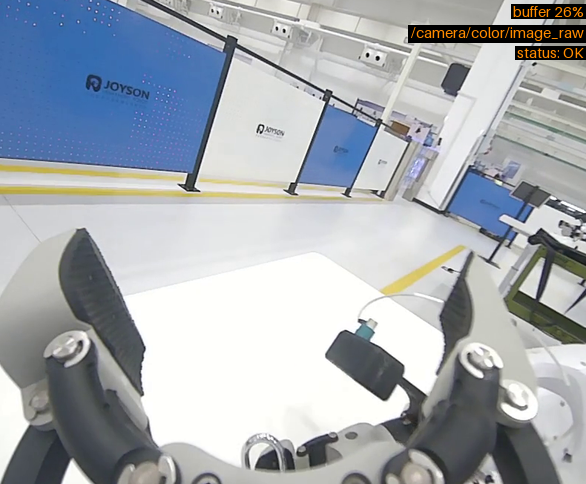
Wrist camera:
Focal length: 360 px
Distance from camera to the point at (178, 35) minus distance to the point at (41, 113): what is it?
~0.34 m
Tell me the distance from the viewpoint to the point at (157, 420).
~0.36 m
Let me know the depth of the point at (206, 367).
~0.46 m
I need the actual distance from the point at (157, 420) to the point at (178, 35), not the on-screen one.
~2.35 m
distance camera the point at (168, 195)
~2.44 m
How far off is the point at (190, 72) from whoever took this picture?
~2.33 m
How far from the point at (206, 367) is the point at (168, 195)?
~2.17 m
